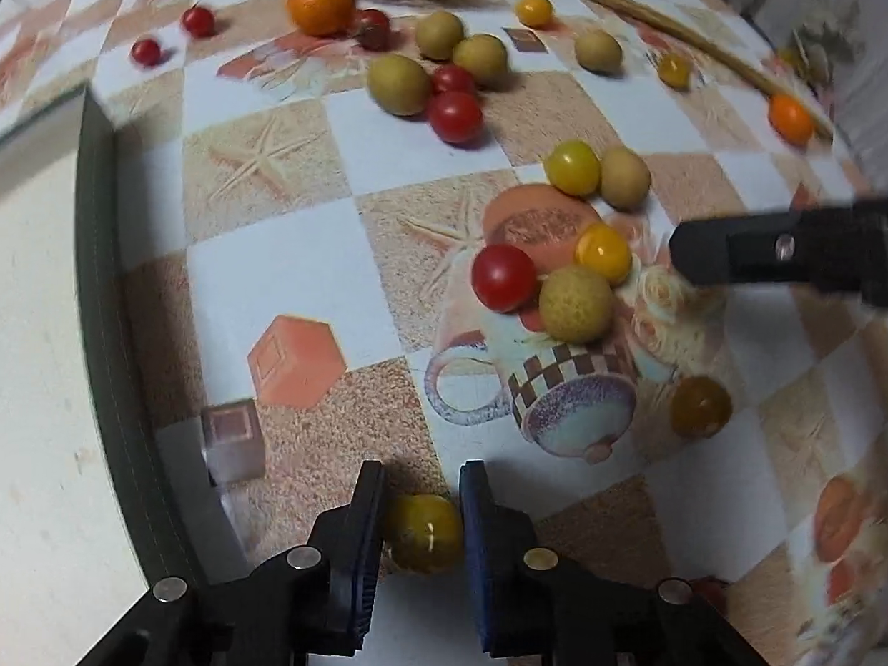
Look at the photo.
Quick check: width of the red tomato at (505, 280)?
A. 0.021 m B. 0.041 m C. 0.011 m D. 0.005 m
A
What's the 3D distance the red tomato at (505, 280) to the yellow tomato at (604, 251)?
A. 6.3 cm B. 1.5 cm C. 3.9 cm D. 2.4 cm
C
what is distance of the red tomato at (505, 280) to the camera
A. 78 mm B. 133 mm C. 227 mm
B
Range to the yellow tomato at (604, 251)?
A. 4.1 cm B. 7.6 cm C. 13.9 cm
C
